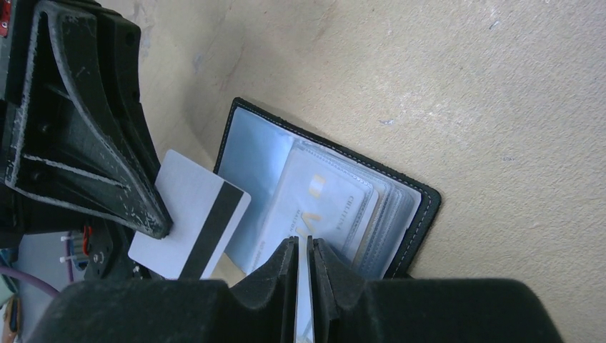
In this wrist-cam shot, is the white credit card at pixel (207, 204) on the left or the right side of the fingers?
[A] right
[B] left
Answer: [B]
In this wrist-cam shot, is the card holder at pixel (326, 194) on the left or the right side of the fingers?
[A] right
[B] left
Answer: [A]
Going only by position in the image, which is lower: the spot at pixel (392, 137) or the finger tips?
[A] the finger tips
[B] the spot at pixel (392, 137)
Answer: [A]
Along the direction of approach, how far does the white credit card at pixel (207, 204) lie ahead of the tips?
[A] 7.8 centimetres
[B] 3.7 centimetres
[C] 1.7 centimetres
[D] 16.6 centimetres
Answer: [B]
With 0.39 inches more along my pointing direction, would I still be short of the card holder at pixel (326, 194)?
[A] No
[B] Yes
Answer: [B]
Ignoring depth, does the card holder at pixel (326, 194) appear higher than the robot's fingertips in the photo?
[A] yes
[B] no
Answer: [A]
